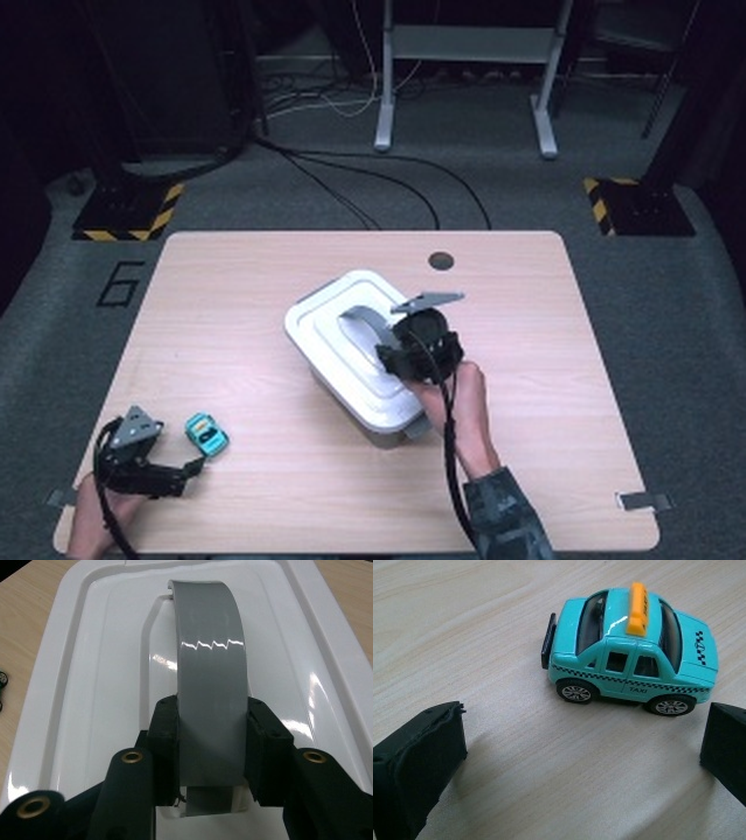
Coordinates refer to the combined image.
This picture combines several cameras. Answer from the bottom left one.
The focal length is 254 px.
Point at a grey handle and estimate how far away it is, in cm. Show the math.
Location: (209, 665)
Edge pixels: (177, 684), (247, 681)
Span in pixels = sqrt((247 - 177)^2 + (684 - 681)^2) = 70 px
True span: about 2.5 cm
Distance = focal length * true span / span in pixels = 254 * 2.5 / 70 = 9.1 cm
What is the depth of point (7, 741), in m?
0.267
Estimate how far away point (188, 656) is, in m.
0.090
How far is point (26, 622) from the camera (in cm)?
35.2
